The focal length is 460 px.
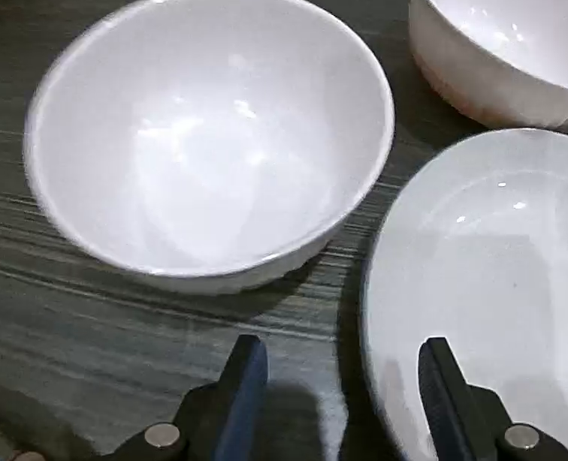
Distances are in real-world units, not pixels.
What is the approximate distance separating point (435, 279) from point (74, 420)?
5.46 inches

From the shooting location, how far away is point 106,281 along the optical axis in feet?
0.554

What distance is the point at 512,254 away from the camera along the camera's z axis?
162mm

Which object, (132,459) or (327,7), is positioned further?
(327,7)

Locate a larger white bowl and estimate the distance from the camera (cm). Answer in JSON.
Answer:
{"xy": [210, 134], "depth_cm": 18.3}

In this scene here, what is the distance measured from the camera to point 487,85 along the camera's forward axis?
0.519ft

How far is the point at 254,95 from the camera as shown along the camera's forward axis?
17.6 centimetres

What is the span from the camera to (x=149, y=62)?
0.169 m

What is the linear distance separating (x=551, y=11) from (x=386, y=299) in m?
0.178

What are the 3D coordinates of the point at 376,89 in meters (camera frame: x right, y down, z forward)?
(0.028, -0.043, 0.136)

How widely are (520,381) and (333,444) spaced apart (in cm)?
7.0

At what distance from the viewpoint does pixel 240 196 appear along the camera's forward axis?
176 millimetres

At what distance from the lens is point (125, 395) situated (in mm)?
151

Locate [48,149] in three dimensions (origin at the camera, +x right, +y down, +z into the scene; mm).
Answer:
(-79, -26, 139)

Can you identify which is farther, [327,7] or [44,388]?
[327,7]

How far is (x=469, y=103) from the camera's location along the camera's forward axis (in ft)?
0.573

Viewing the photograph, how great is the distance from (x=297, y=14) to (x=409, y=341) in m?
0.116

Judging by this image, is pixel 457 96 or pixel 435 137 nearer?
pixel 457 96
